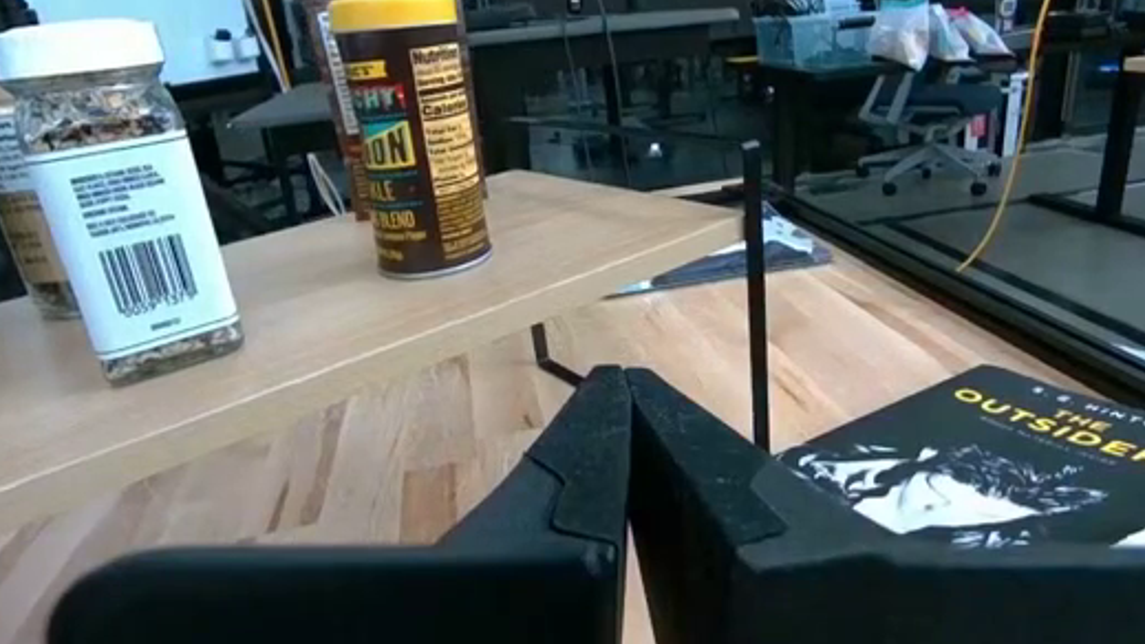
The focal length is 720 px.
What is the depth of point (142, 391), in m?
0.226
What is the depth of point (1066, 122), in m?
2.859
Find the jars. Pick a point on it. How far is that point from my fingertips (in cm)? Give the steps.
Where the fingertips would meet: pixel (627, 397), depth ≈ 10.9 cm
Jars: pixel (100, 184), depth ≈ 21.6 cm
Forward = object depth - fingertip depth = 21.6 - 10.9 = 10.7 cm
Right of the fingertips ≈ -15.0 cm
Down from the fingertips ≈ -4.6 cm
Distance = √(forward² + right² + down²) = √(10.7² + (-15.0)² + (-4.6)²) = 19.0 cm
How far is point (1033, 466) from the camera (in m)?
0.326
